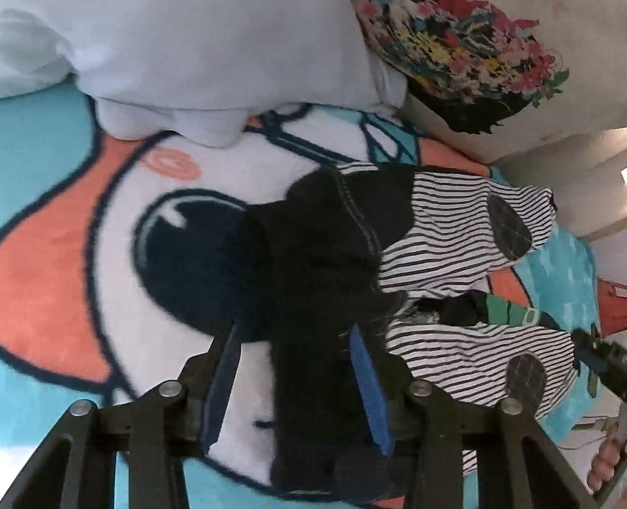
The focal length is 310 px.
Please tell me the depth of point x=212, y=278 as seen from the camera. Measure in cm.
The range from the camera to point x=212, y=278 is 16.0 cm.

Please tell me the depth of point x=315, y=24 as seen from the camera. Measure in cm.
The range from the camera to point x=315, y=24 is 13.7 cm.

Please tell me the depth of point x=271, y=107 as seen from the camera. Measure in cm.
The range from the camera to point x=271, y=107 is 20.6 cm.

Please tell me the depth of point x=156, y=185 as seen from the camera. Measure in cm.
The range from the camera to point x=156, y=185 is 16.2 cm.

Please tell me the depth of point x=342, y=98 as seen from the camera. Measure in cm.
The range from the camera to point x=342, y=98 is 22.8 cm.

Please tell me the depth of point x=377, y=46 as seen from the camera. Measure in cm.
The range from the camera to point x=377, y=46 is 19.3 cm.

